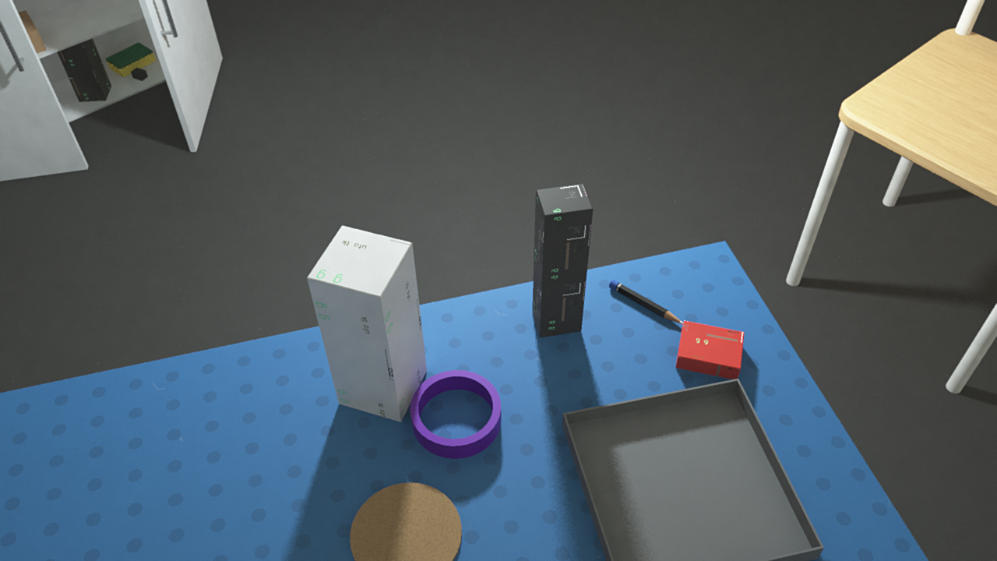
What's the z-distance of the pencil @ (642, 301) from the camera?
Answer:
997mm
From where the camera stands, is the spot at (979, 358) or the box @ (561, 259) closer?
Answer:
The box @ (561, 259)
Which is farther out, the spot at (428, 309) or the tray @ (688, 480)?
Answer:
The spot at (428, 309)
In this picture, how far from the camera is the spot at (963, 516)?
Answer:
1537mm
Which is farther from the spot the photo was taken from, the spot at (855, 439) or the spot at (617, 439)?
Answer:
The spot at (855, 439)
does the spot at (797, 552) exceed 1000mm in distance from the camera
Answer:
No
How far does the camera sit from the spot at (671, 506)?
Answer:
832mm
